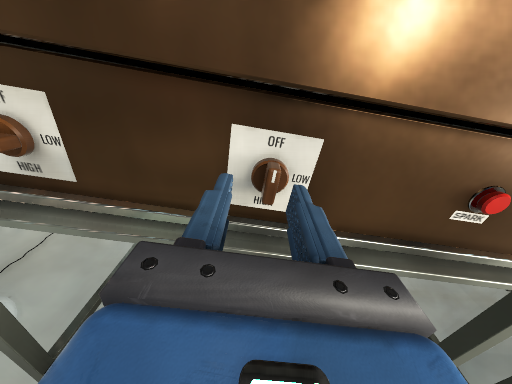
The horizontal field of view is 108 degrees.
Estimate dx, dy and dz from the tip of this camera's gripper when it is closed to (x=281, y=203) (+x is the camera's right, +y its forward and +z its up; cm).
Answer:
(2.5, 5.9, -1.1)

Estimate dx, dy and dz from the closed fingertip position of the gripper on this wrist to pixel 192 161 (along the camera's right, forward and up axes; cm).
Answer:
(-6.9, 3.7, 3.3)

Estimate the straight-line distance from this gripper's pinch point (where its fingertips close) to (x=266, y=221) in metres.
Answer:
0.08

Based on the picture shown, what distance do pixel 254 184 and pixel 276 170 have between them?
0.04m

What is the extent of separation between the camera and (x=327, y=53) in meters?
0.12

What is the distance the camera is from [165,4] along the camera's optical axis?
0.11 m

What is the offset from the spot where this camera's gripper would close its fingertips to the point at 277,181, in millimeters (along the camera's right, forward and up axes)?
(15, 11, 11)

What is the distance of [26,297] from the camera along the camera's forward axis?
915mm

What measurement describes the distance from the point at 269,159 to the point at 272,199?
3.9cm

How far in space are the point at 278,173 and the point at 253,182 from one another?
0.04 metres

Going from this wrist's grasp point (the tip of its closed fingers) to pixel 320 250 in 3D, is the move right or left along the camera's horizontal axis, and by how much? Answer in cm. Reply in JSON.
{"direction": "right", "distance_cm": 2.7}

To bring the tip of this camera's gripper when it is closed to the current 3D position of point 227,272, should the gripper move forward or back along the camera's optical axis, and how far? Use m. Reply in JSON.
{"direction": "back", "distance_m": 0.095}

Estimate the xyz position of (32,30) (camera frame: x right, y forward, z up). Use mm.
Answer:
(-136, 113, 98)

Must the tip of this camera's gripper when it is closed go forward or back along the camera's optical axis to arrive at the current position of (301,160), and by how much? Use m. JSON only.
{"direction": "forward", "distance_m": 0.033}

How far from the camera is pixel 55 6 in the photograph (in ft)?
0.35

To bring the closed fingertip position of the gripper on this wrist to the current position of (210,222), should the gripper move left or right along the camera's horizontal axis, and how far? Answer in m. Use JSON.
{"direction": "left", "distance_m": 0.026}

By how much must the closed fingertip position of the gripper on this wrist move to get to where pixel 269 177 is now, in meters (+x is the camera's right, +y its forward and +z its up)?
(0.008, 0.009, 0.014)

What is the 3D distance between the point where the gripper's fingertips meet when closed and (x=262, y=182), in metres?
0.04

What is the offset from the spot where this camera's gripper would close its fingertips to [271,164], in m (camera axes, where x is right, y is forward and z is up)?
(0.010, 0.013, 0.026)

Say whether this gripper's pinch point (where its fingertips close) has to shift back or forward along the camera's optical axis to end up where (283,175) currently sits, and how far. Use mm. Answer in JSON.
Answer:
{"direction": "forward", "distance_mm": 29}
